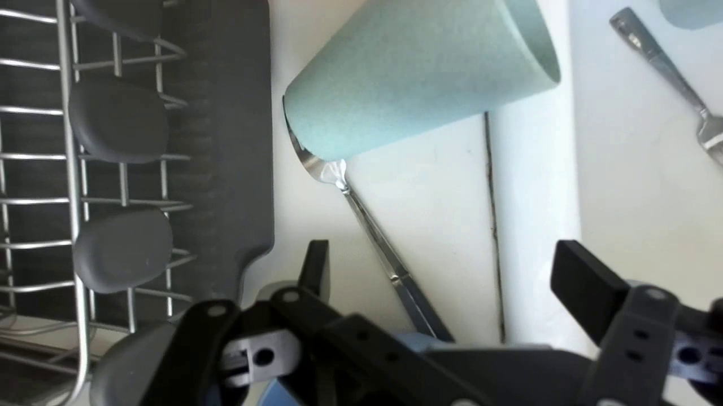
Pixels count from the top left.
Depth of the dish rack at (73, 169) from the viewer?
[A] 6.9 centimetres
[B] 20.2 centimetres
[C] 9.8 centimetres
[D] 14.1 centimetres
[B] 20.2 centimetres
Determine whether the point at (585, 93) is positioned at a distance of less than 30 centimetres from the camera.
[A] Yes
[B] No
[B] No
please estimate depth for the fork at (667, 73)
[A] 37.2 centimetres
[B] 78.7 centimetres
[A] 37.2 centimetres
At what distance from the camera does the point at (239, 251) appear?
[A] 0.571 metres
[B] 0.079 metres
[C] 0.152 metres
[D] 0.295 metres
[D] 0.295 metres
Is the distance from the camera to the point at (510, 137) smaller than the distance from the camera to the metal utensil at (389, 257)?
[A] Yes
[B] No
[A] Yes
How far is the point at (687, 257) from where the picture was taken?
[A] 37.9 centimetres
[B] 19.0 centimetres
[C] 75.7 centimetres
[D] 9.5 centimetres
[A] 37.9 centimetres
